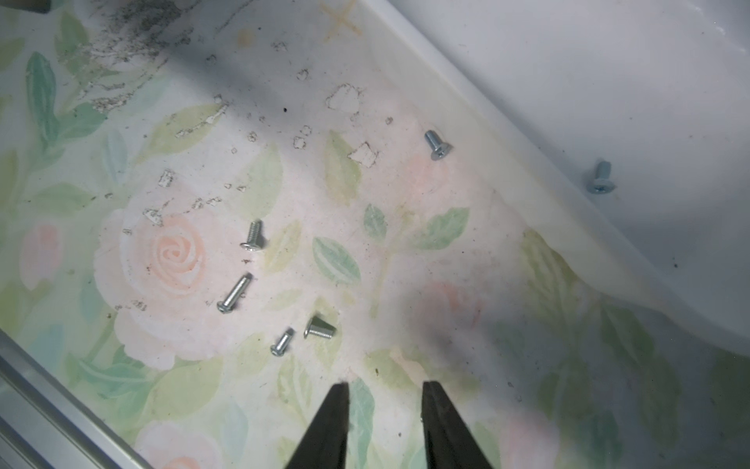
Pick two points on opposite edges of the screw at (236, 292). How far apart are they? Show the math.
Physical span ≈ 2.7 cm
Endpoints: (220, 311), (251, 277)
Span in pixels = √((251 - 220)² + (311 - 277)²) = 46 px
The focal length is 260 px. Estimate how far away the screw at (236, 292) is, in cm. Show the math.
Depth = focal length × physical span / span in pixels = 260 × 2.7 / 46 = 15.3 cm
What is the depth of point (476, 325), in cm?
15.5
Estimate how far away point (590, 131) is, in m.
0.15
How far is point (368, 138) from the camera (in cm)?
16.7
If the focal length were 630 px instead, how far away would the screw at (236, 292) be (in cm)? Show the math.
Depth = focal length × physical span / span in pixels = 630 × 2.7 / 46 = 37.0 cm
